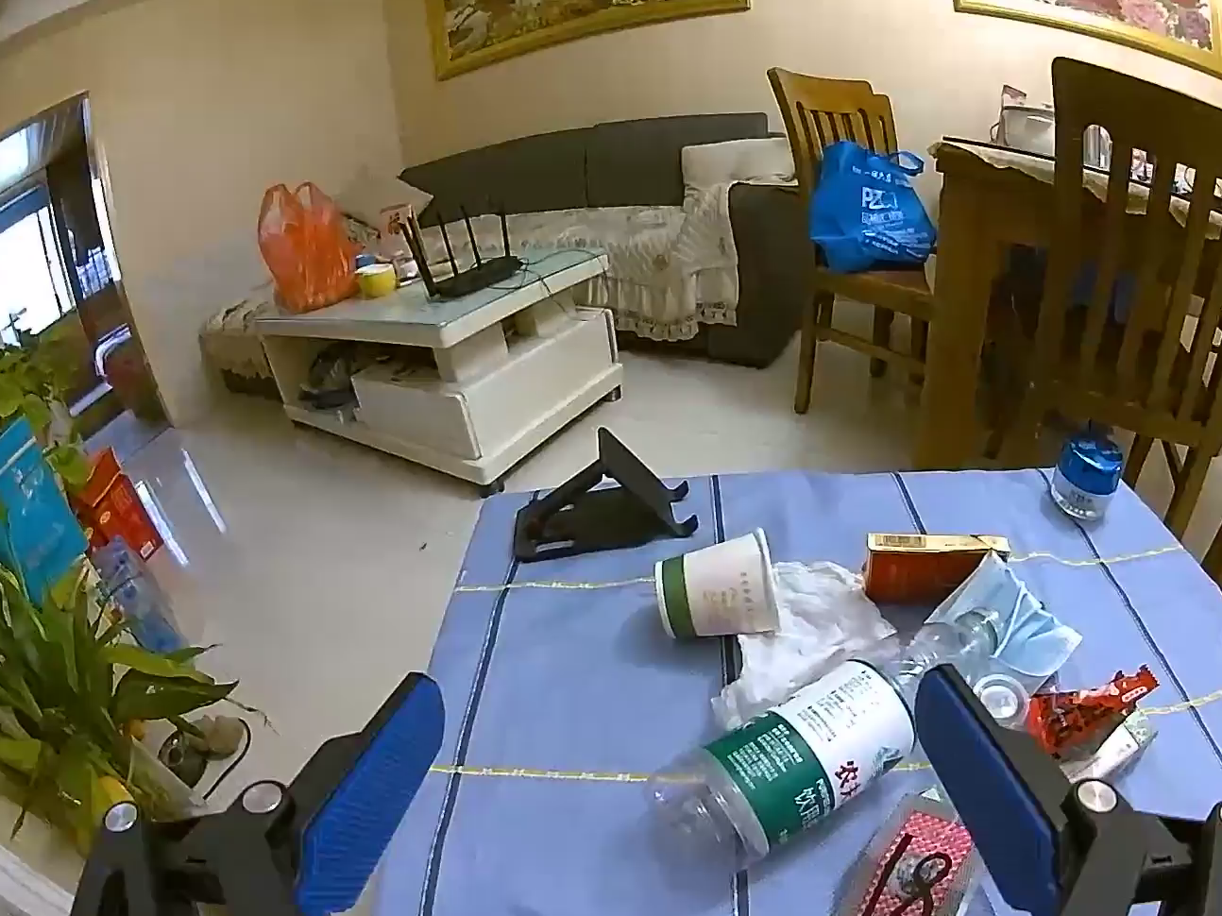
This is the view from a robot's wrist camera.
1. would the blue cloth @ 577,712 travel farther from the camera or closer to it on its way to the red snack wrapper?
closer
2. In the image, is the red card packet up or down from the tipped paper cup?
down
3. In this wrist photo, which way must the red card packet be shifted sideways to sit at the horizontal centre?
left
